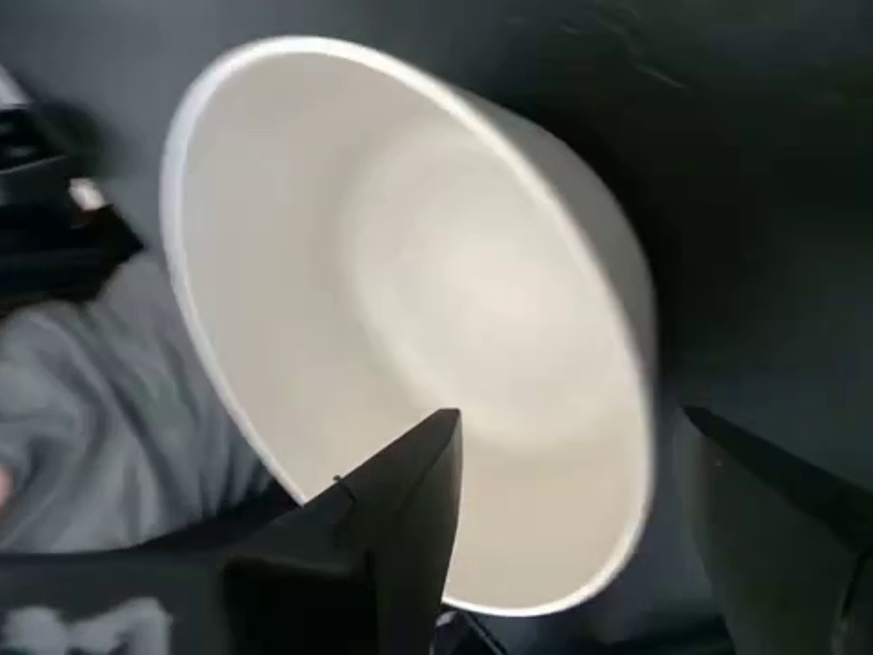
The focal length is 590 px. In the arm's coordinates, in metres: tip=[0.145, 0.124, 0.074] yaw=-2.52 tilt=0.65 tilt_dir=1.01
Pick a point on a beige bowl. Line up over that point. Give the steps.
Beige bowl: pixel (410, 299)
Spot straight below the gripper: (648, 333)
Error right in the image ~ -0.111 m
Error up in the image ~ -0.046 m (measured parallel to the ground, though from here the point appears above the landing spot)
Image right, in the arm's axes = (cos(yaw), sin(yaw)) = (cos(-2.52), sin(-2.52)) = (-0.813, -0.582)
Image up, in the arm's axes = (-sin(yaw), cos(yaw)) = (0.582, -0.813)
Move = error right * image right + error up * image up = -0.111 * (-0.813, -0.582) + (-0.046) * (0.582, -0.813) = (0.063, 0.102) m
Goal = tip + move = (0.145, 0.124) + (0.063, 0.102) = (0.208, 0.226) m
Length of the move = sqrt(0.063**2 + 0.102**2) = 0.120 m
Already lined up (within 0.02 m)? 0.120 >= 0.02, so no
